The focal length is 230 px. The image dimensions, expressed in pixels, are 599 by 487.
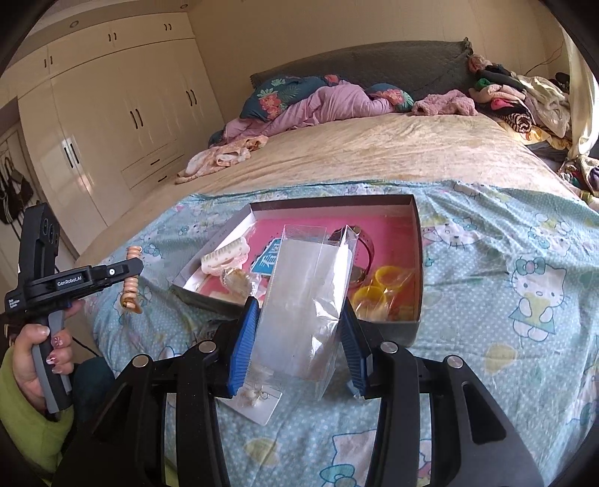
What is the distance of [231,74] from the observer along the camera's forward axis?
84.00 inches

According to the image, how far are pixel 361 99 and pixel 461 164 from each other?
105.2cm

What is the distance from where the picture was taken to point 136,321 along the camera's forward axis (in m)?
0.29

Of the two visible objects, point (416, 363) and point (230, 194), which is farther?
point (230, 194)

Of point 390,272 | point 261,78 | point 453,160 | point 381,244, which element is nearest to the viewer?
point 390,272

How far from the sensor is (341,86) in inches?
48.96

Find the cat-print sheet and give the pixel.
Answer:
[505, 300]

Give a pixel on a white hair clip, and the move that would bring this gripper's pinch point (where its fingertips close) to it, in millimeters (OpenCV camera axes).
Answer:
(225, 259), offset (-102, -19, 180)

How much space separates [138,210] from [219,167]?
47.3 cm

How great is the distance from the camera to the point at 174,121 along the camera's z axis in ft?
6.68

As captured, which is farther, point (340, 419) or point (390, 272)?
point (390, 272)

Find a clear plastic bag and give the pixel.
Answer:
[307, 300]

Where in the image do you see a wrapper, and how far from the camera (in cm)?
(382, 289), 21.6 cm

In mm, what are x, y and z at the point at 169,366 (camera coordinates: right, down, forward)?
(-47, 44, 66)

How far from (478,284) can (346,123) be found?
1.23 metres

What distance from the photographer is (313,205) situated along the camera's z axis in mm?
390

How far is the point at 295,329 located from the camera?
0.10 m

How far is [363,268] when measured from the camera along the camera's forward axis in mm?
260

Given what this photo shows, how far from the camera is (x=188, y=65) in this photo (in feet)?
6.40

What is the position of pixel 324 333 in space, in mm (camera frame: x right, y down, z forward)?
(12, 39, 98)

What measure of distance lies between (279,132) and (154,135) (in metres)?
1.49
